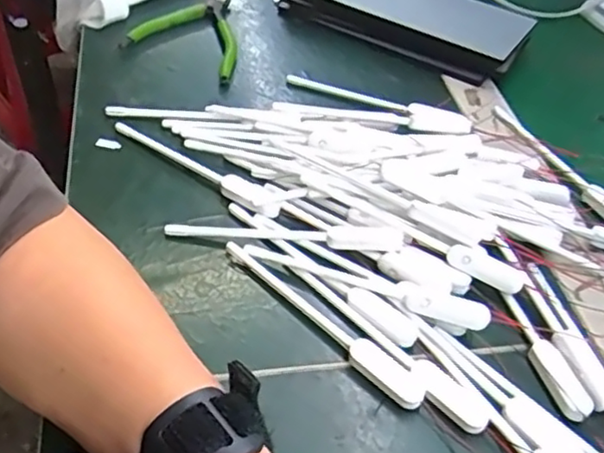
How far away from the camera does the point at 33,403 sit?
0.284 m

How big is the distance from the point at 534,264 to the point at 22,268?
11.22 inches

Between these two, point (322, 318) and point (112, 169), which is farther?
point (112, 169)

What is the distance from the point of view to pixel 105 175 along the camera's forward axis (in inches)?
17.41

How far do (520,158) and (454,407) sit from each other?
0.202 meters

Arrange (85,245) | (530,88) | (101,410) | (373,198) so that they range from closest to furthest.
(101,410) < (85,245) < (373,198) < (530,88)

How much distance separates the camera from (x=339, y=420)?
33.1cm

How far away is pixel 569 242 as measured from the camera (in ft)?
1.364

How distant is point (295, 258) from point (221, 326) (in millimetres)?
63

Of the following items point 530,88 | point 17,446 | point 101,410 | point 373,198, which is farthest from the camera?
point 17,446

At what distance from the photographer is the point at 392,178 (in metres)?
0.417

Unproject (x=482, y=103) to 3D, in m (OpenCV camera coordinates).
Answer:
(0.143, -0.098, 0.527)

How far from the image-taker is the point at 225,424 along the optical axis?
0.769ft

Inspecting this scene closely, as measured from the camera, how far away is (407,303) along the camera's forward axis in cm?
36.7

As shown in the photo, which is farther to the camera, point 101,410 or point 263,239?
point 263,239

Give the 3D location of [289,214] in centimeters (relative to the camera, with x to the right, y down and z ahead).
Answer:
(-0.8, -0.8, 42.4)

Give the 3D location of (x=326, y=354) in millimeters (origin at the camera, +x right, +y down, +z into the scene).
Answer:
(13, 70, 358)

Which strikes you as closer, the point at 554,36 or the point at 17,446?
the point at 554,36

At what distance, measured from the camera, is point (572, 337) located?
361 mm

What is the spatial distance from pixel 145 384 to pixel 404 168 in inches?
9.31

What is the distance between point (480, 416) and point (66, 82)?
34.38 inches

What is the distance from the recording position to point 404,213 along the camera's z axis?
0.398 meters

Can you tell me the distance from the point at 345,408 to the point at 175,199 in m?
0.180
